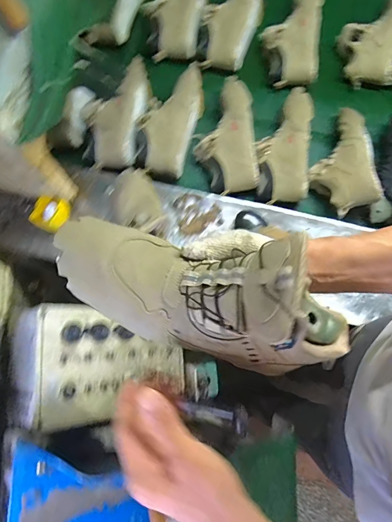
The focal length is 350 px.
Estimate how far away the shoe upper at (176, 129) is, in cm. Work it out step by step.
Opposite edges: (192, 63), (154, 175)
Real span ≈ 28.9 cm
Span in the image = sqrt((192 - 154)^2 + (175 - 63)^2) = 118 px
Depth = focal length * real span / span in the image = 350 * 28.9 / 118 = 85.7 cm
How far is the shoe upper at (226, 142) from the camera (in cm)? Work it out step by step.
Opposite edges: (228, 77), (239, 192)
Real span ≈ 28.5 cm
Span in the image = sqrt((239 - 228)^2 + (192 - 77)^2) = 116 px
Depth = focal length * real span / span in the image = 350 * 28.5 / 116 = 86.0 cm
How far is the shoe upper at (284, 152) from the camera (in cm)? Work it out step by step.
Opposite edges: (295, 87), (286, 203)
Real span ≈ 28.0 cm
Span in the image = sqrt((295 - 286)^2 + (203 - 87)^2) = 116 px
Depth = focal length * real span / span in the image = 350 * 28.0 / 116 = 84.5 cm
